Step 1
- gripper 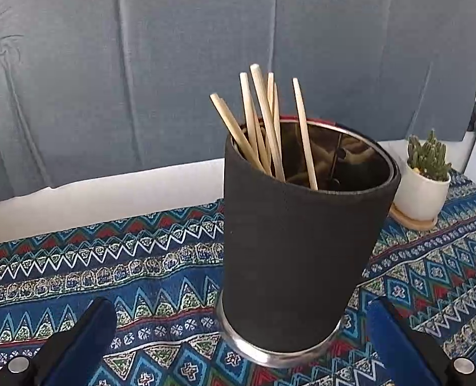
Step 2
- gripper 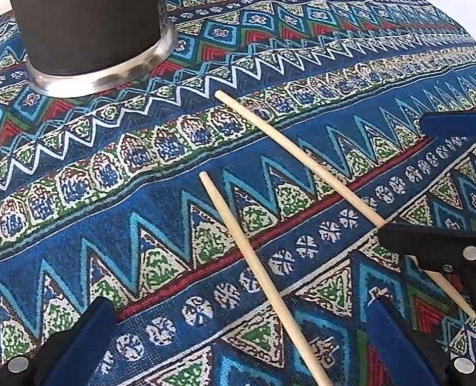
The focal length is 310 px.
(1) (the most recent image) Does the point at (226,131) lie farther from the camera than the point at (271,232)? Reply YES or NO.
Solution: YES.
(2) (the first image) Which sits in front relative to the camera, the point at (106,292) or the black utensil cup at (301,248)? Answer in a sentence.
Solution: Comparing the point at (106,292) and the black utensil cup at (301,248), the smaller distance from the camera belongs to the black utensil cup at (301,248).
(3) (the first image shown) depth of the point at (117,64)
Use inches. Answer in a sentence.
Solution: Relative to the camera, the point at (117,64) sits at a depth of 13.9 inches.
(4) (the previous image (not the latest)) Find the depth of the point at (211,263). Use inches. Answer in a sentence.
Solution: The range from the camera to the point at (211,263) is 12.3 inches.
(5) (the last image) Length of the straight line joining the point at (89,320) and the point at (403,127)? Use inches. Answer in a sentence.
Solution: A string stretched from the point at (89,320) to the point at (403,127) would measure 8.4 inches.
